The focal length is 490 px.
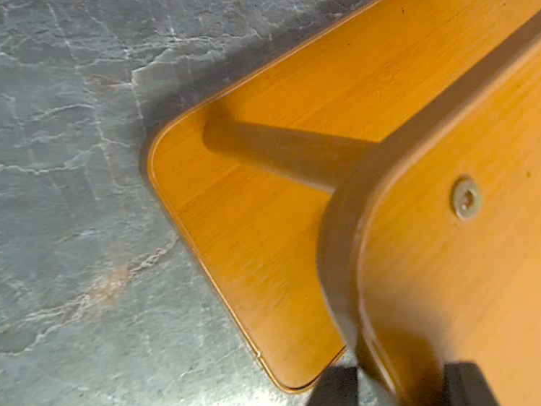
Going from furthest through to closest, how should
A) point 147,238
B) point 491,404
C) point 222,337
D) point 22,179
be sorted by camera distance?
point 222,337 > point 147,238 > point 22,179 > point 491,404

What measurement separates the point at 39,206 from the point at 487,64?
0.161 meters

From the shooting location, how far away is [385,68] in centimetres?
24.0

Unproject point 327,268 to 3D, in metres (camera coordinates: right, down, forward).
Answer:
(0.011, 0.010, 0.088)

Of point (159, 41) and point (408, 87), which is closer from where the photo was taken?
point (159, 41)

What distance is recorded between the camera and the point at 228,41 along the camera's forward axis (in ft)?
0.695

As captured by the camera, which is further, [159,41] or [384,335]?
[159,41]

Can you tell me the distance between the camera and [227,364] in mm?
239

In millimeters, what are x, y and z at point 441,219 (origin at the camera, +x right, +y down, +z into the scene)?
(33, 3, 89)

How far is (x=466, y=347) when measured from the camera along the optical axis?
3.79 inches

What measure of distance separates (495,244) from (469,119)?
2.6 centimetres

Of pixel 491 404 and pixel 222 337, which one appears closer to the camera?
pixel 491 404

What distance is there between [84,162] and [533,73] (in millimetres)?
161

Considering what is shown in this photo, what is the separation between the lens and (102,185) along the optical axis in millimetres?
203

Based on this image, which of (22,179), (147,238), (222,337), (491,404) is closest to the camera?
(491,404)

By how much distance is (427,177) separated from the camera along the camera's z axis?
0.087m

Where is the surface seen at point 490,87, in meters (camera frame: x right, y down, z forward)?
(0.045, -0.022, 0.092)

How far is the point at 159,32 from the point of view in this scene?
0.658ft

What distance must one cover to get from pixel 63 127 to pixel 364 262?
14.6 centimetres

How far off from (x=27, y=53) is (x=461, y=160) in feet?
0.516

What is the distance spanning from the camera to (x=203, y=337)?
0.232 meters

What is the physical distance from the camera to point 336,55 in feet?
0.745

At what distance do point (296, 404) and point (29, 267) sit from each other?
133 mm
